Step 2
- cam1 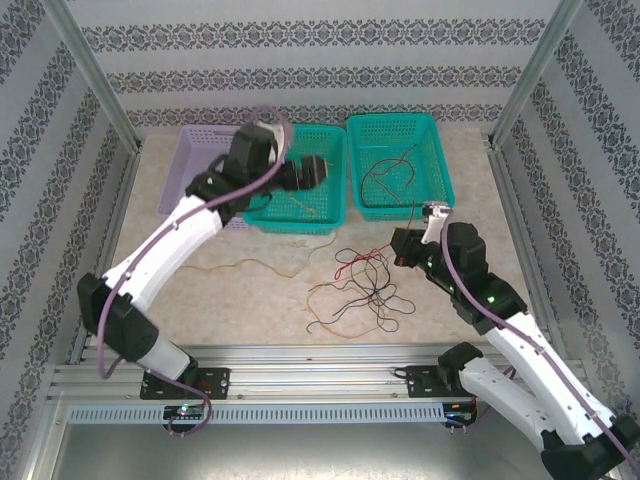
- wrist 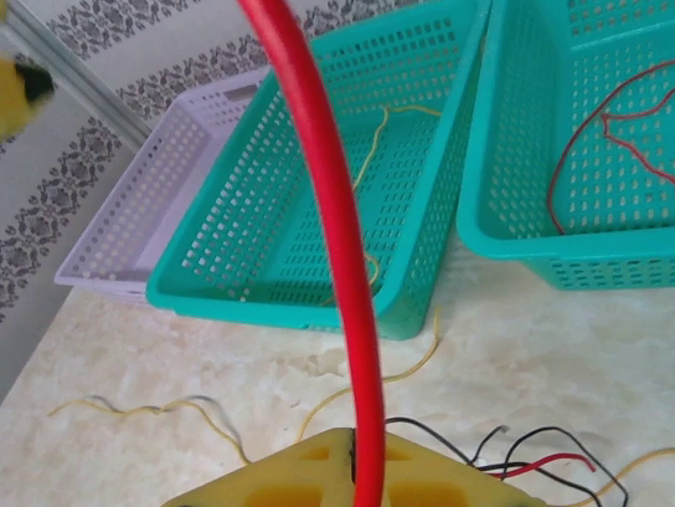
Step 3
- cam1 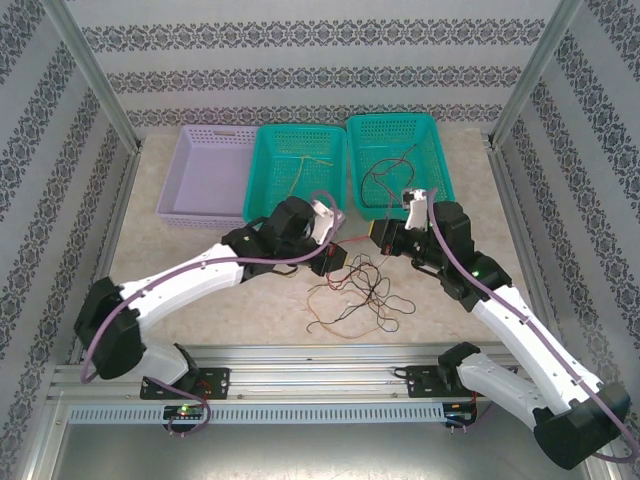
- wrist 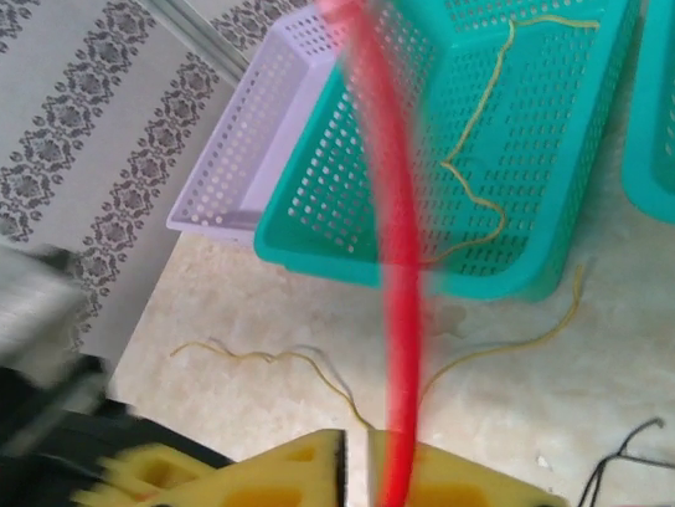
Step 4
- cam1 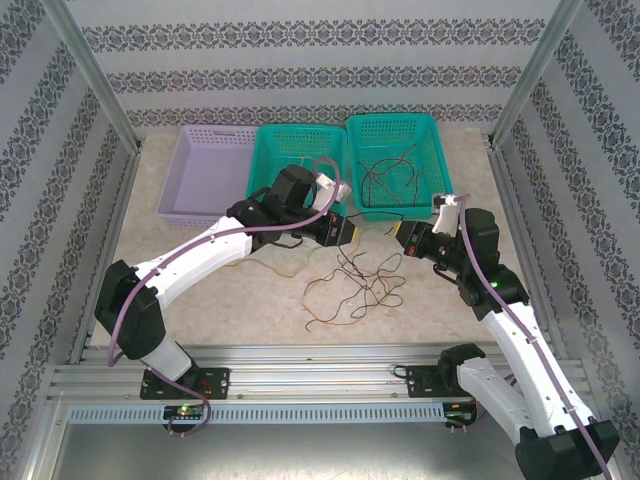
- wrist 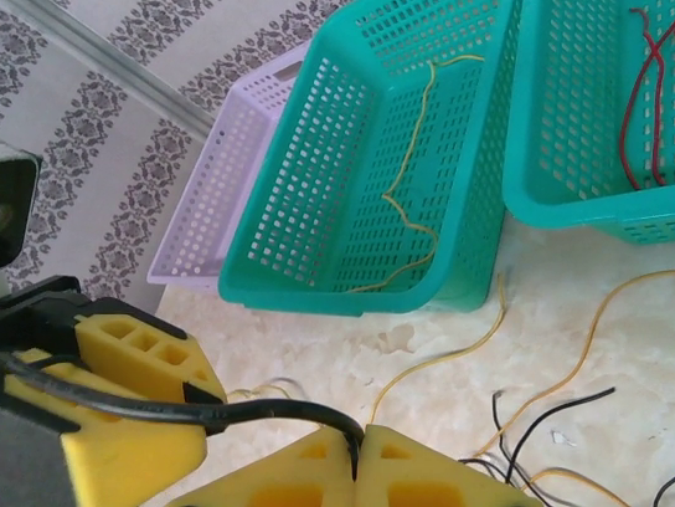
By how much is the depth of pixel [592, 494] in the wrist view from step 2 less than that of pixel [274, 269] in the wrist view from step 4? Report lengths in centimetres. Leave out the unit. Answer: 22.1
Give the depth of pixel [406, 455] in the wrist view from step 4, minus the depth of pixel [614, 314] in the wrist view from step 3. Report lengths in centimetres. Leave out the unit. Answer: -23.1
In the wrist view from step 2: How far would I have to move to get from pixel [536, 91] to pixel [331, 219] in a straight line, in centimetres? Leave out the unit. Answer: 44.0
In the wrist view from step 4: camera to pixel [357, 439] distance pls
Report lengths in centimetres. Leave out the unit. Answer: 8.4
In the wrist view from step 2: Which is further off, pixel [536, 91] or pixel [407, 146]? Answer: pixel [407, 146]
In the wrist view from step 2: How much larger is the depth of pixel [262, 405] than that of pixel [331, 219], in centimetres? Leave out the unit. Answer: 39.1
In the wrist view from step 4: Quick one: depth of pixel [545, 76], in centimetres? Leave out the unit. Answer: 30.9
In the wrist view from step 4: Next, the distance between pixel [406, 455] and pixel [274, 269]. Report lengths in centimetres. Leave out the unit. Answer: 42.0
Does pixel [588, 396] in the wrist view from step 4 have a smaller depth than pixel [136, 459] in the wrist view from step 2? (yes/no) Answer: yes
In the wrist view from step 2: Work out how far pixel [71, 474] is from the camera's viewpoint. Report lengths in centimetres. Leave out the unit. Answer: 51.4
